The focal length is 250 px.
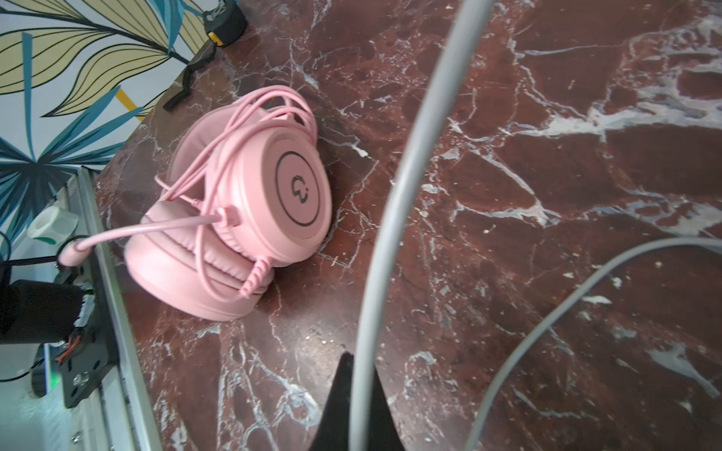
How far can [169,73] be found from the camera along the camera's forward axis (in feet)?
1.645

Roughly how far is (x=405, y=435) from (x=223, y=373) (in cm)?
16.1

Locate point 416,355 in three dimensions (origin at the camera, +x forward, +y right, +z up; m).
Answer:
(0.172, 0.042, -0.085)

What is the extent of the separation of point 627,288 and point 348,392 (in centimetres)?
17.0

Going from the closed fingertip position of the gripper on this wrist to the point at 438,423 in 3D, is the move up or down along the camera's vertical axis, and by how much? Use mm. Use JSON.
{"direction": "down", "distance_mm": 66}

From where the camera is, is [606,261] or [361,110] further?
[361,110]

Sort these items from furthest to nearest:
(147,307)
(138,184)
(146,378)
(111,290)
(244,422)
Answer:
(138,184) > (111,290) > (147,307) > (146,378) > (244,422)

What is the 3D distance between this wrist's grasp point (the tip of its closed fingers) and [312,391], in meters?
0.122

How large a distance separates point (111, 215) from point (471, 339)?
1.675ft

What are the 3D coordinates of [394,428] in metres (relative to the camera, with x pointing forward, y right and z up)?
(0.062, 0.010, -0.047)

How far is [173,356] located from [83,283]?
7.46 inches

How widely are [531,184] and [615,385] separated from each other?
4.49 inches

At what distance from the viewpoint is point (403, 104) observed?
0.793 ft

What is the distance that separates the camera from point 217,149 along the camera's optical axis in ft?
0.535

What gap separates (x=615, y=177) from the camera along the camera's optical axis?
0.160m

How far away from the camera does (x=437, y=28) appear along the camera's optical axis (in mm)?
255

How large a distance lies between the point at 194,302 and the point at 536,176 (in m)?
0.242

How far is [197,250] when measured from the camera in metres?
0.138

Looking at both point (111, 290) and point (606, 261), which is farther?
point (111, 290)

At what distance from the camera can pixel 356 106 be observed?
265 millimetres

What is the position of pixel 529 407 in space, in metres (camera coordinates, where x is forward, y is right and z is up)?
(0.142, 0.098, -0.098)

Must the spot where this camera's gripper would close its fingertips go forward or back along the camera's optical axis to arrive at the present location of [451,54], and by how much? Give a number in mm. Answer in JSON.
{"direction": "back", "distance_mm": 44}

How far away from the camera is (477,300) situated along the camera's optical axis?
168 millimetres

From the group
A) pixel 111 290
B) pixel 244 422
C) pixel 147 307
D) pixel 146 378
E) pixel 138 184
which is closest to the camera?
pixel 244 422

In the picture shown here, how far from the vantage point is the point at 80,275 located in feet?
1.139

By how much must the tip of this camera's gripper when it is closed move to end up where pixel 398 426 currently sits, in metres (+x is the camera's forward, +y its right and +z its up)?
(0.068, 0.029, -0.073)

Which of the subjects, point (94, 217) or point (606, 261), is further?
point (94, 217)
